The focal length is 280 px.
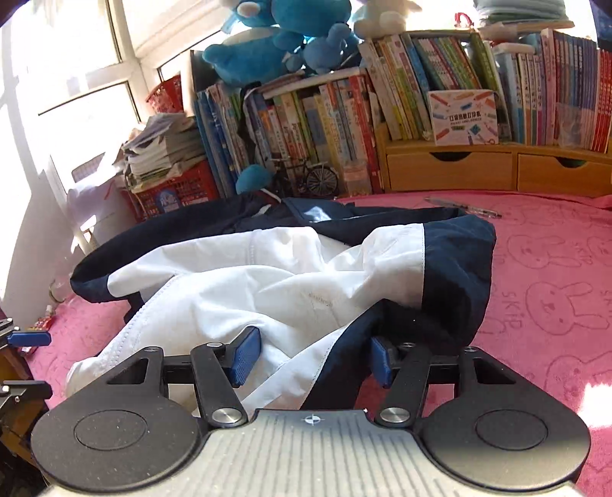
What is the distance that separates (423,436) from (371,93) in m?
0.539

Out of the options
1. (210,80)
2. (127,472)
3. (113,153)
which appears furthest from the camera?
(113,153)

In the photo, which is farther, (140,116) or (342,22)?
(140,116)

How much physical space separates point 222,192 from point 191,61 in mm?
313

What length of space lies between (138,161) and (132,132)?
0.586ft

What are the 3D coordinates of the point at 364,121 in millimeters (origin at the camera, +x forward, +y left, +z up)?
(454, -90, 246)

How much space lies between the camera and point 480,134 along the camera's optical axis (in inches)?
15.19

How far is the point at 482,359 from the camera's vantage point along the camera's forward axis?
3.09 inches

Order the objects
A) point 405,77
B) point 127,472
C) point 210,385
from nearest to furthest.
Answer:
point 127,472, point 210,385, point 405,77

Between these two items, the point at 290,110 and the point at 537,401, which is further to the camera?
the point at 290,110

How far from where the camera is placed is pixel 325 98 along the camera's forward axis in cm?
48.0

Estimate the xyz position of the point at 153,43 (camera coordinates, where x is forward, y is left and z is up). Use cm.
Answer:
(61.4, 51.6, 71.2)

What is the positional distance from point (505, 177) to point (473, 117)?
0.120 meters

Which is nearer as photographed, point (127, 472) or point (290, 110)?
point (127, 472)

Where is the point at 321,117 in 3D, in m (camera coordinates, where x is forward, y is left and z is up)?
(0.516, -0.017, 0.286)

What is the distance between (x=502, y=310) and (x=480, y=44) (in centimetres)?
45.8

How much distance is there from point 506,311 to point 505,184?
292mm

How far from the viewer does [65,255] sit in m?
0.549

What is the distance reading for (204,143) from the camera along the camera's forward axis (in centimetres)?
55.0

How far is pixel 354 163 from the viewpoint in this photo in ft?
1.734

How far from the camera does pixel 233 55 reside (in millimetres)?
435

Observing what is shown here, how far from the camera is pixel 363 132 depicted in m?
0.467

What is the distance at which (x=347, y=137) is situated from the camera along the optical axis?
51.6cm
